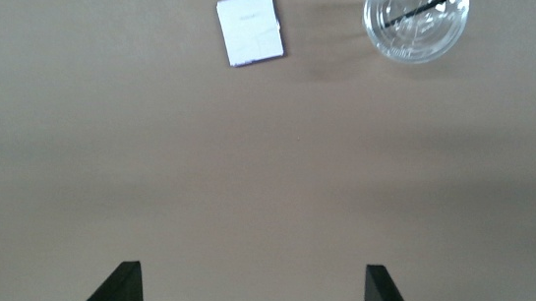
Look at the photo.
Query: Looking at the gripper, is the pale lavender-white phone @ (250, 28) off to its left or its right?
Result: Left.
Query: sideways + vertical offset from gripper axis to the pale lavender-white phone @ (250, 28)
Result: Left: 29 mm and up: 162 mm.
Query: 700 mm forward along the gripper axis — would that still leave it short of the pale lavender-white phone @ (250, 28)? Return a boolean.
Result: False
